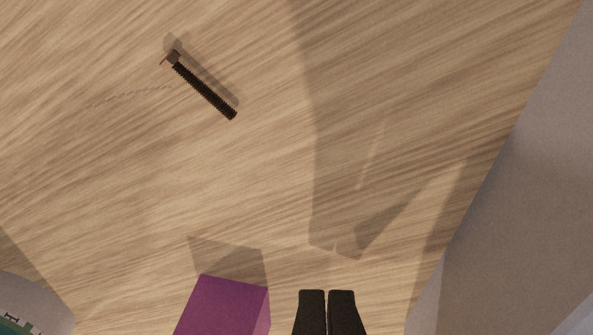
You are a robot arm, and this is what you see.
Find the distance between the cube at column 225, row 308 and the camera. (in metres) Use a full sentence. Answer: The estimated depth of the cube at column 225, row 308 from the camera is 0.161m.
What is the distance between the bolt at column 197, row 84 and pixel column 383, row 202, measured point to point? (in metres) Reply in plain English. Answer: Straight-line distance, the bolt at column 197, row 84 to pixel column 383, row 202: 0.056m.
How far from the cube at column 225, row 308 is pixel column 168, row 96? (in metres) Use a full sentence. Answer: The Euclidean distance from pixel column 168, row 96 to the cube at column 225, row 308 measures 0.077m.
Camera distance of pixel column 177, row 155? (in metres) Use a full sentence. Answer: Measured from the camera, pixel column 177, row 155 is 0.133m away.
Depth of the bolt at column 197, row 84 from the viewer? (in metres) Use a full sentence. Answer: The bolt at column 197, row 84 lies at roughly 0.111m from the camera.
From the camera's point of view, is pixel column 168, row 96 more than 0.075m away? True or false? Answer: True
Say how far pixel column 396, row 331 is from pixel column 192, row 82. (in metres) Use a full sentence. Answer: The 3D distance between pixel column 396, row 331 and pixel column 192, row 82 comes to 0.110m.
